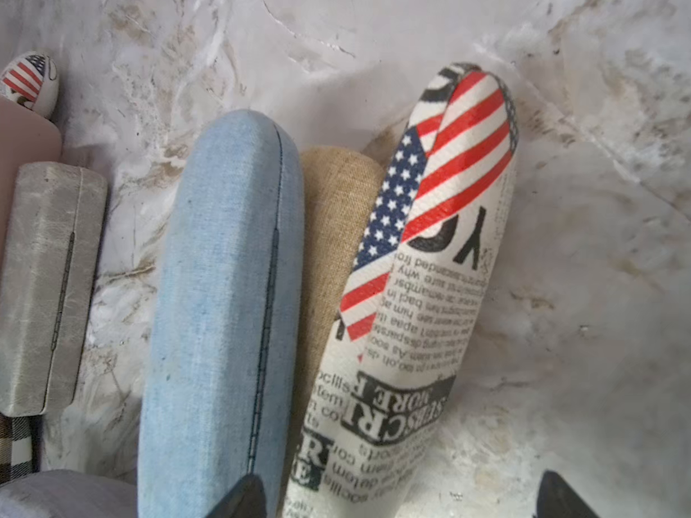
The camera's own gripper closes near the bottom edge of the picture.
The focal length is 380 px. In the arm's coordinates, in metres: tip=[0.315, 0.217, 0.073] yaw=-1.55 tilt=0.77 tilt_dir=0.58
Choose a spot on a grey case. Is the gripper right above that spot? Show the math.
Grey case: at (58, 207)
Spot straight below the gripper: (470, 444)
Gap right in the picture ≈ -0.265 m
Gap up in the picture ≈ 0.117 m
Picture right, in the arm's axes = (cos(yaw), sin(yaw)) = (cos(-1.55), sin(-1.55)) = (0.021, -1.000)
Picture up, in the arm's axes = (-sin(yaw), cos(yaw)) = (1.000, 0.021)
Move = gap right · picture right + gap up · picture up = -0.265 · (0.021, -1.000) + 0.117 · (1.000, 0.021) = (0.111, 0.267) m
Target = tip + move = (0.315, 0.217) + (0.111, 0.267) = (0.426, 0.484) m
Distance to move = √(0.111² + 0.267²) = 0.289 m
Lined up (within 0.02 m)? 0.289 ≥ 0.02, so no
